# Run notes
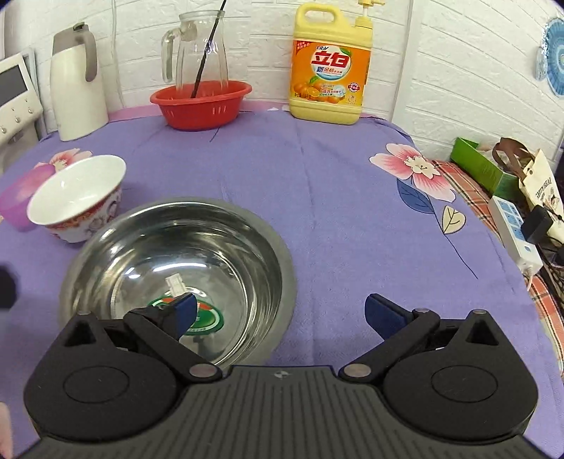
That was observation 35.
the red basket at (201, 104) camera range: 36 cm.
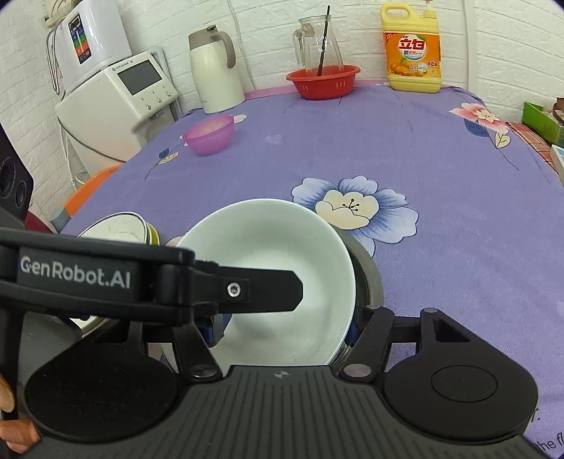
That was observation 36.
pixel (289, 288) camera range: 11 cm.
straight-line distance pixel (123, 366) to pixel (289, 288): 7 cm.
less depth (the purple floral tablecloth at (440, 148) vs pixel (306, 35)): The purple floral tablecloth at (440, 148).
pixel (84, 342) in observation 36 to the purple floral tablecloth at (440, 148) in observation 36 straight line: 41 cm.
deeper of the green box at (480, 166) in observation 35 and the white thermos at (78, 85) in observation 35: The green box.
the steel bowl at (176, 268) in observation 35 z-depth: 18 cm.
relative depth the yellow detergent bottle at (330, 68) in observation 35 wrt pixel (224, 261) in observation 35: 21 cm.
